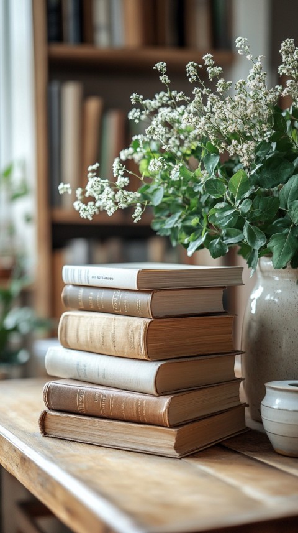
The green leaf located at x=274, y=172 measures 0.03 m across.
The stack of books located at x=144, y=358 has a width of 0.29 m.
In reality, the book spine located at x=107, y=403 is 0.04 m wide.
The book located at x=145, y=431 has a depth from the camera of 1.22 m.
